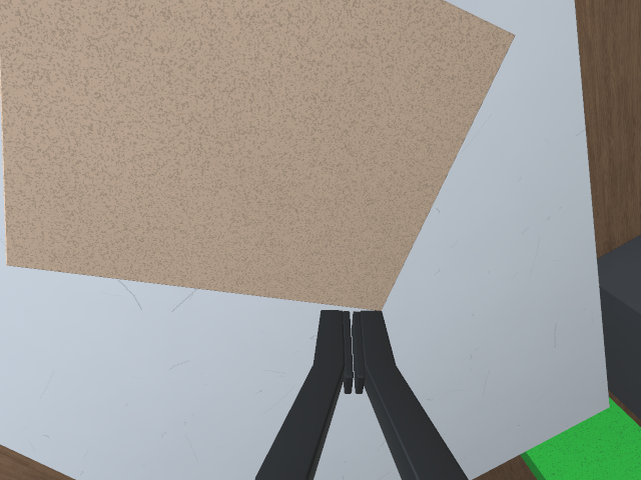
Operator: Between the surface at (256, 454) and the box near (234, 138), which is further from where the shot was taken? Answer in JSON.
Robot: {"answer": "surface at (256, 454)"}
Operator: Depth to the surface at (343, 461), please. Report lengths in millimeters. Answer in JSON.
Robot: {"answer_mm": 433}
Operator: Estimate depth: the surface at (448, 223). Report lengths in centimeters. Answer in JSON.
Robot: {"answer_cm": 29.9}
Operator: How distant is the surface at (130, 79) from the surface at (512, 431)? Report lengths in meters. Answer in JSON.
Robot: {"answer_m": 0.568}
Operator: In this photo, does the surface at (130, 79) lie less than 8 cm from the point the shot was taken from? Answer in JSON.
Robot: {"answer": false}
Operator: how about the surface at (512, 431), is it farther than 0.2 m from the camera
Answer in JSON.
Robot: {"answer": true}
